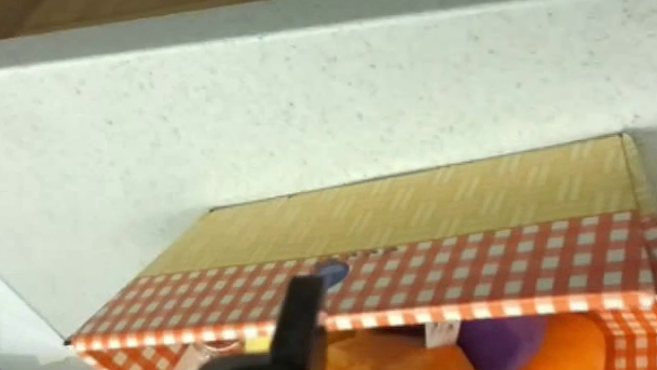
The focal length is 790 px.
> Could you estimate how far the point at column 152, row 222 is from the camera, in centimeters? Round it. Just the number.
46
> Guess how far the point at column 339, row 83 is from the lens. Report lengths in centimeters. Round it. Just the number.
34
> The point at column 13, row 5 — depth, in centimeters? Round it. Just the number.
48
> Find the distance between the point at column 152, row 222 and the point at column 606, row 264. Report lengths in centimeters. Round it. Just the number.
28
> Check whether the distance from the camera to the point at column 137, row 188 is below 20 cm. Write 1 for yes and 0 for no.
0
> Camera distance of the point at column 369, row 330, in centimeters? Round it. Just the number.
31
